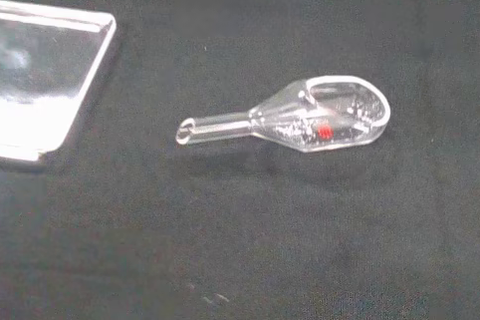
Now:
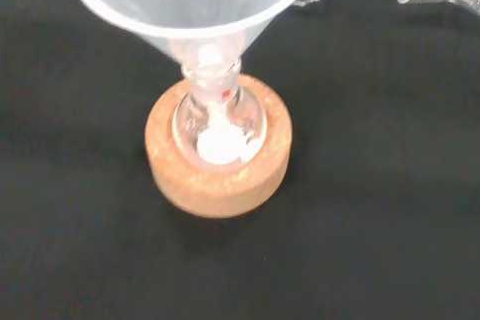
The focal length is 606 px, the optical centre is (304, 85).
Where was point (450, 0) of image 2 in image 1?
[254, 133]
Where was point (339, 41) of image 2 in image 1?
[76, 212]
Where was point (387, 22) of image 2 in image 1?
[161, 173]
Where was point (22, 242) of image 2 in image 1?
out of view
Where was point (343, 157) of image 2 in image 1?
out of view
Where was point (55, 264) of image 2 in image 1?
out of view
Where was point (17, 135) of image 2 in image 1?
out of view
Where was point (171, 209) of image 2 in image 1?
out of view
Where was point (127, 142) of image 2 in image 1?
out of view
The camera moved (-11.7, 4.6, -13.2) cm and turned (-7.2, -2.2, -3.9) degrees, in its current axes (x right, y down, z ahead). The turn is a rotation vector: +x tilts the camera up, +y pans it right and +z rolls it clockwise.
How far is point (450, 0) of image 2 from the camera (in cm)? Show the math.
In image 1: (254, 133)
Lens distortion: small
With the camera's turn undone = (254, 133) rotated by (7.2, 2.2, 3.9) degrees = (277, 54)
Parallax in x = 277 - 450 = -173 px
Pixels from centre = 277 - 304 = -27 px
Depth = (focal length * move right - pixels from centre * move ahead) / parallax = (606 * (-11.7) - (-27) * (-13.2)) / (-173) = (-7090.2 - 356.4) / (-173) = -7446.6 / (-173) = 43.0 cm
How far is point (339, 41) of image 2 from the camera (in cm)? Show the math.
In image 1: (76, 212)
Lens distortion: small
With the camera's turn undone = (76, 212) rotated by (7.2, 2.2, 3.9) degrees = (100, 119)
Parallax in x = 100 - 339 = -239 px
Pixels from centre = 100 - 304 = -204 px
Depth = (focal length * move right - pixels from centre * move ahead) / parallax = (606 * (-11.7) - (-204) * (-13.2)) / (-239) = (-7090.2 - 2692.8) / (-239) = -9783 / (-239) = 40.9 cm
